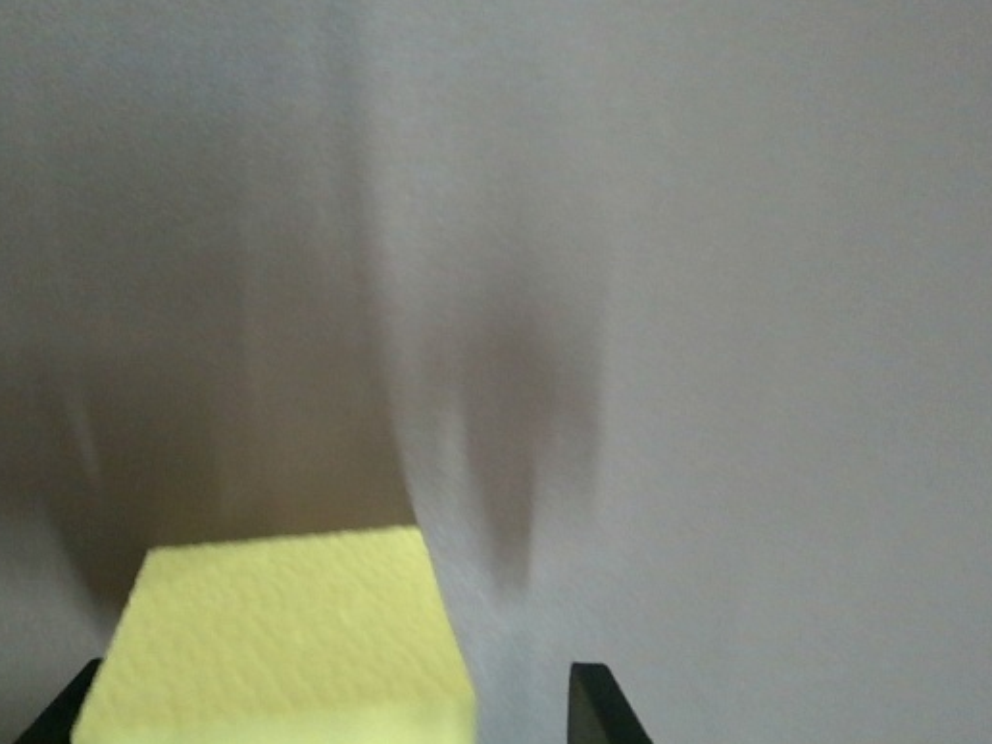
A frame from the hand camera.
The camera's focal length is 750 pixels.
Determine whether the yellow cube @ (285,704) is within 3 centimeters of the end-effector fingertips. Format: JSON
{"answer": false}
